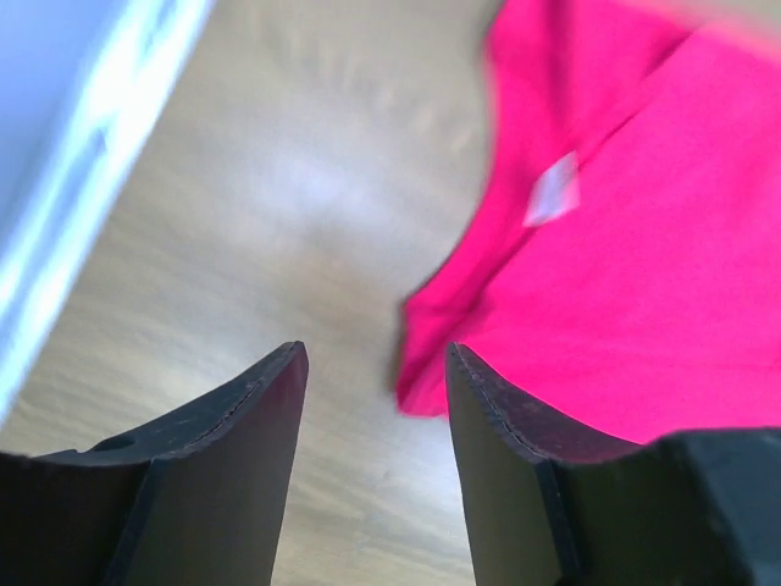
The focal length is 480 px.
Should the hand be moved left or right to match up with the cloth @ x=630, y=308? That's right.
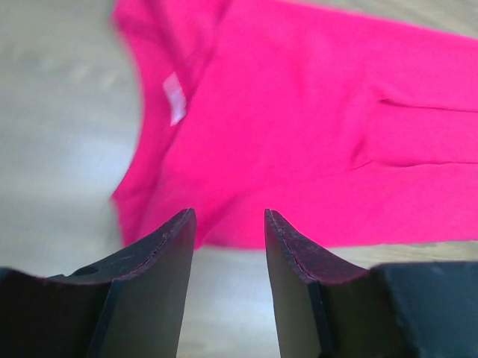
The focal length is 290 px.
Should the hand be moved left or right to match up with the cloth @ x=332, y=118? That's right.
